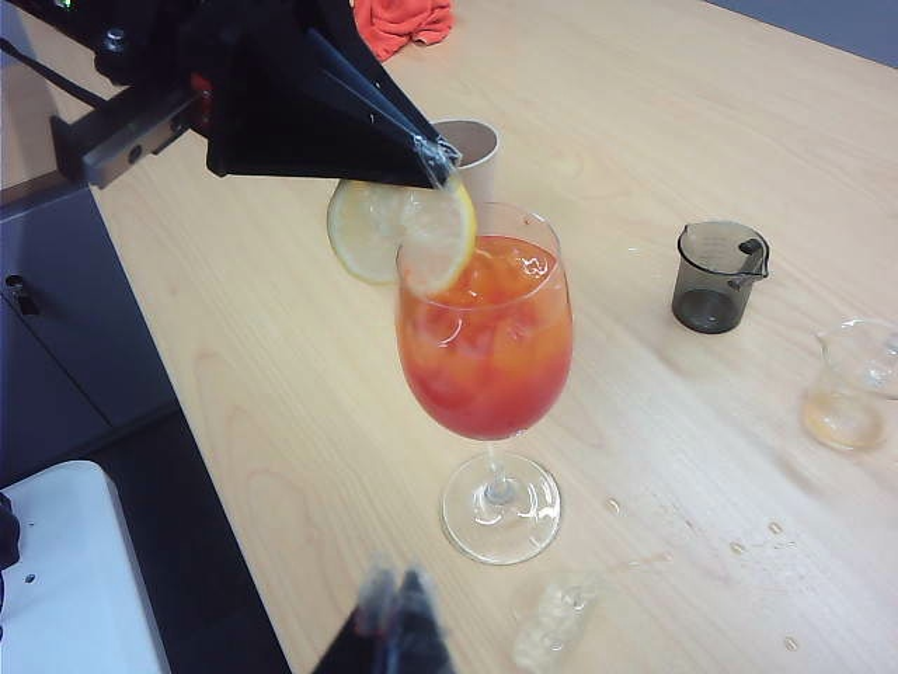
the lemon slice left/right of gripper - left
